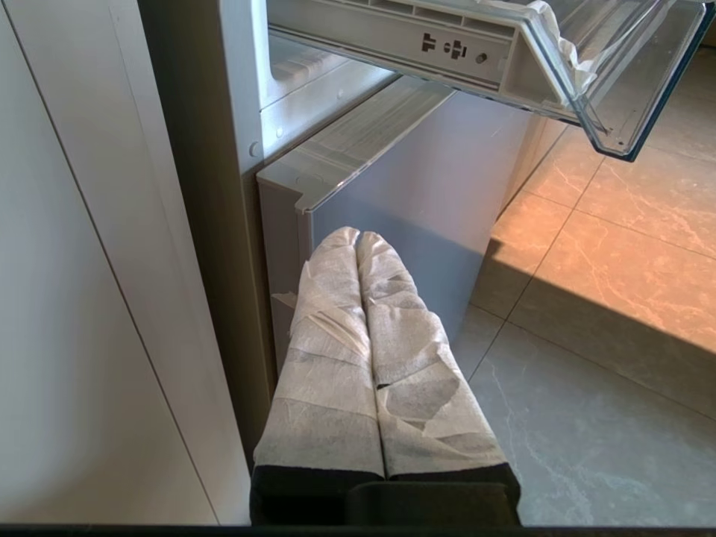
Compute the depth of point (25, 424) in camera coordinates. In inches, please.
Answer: 11.5 inches
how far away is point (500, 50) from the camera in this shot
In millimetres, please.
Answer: 277 millimetres
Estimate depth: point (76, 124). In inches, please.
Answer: 9.5 inches
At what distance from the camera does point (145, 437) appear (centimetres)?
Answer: 41.4 centimetres
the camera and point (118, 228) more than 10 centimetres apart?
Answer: Yes
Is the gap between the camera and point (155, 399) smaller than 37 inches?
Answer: Yes
